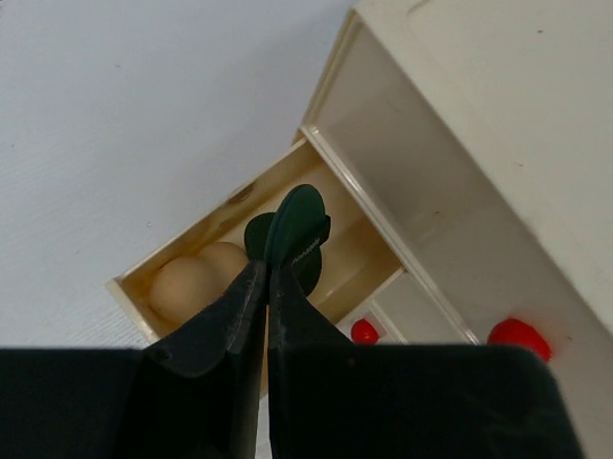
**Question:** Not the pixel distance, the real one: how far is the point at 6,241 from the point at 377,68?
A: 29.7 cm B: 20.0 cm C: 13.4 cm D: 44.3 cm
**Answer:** A

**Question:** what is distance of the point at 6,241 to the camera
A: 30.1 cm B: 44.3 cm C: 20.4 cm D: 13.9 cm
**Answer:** A

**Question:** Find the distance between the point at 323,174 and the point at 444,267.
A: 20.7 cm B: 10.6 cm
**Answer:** B

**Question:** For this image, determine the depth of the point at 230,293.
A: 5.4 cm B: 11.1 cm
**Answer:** B

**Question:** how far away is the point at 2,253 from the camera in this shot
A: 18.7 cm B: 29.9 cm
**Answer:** B

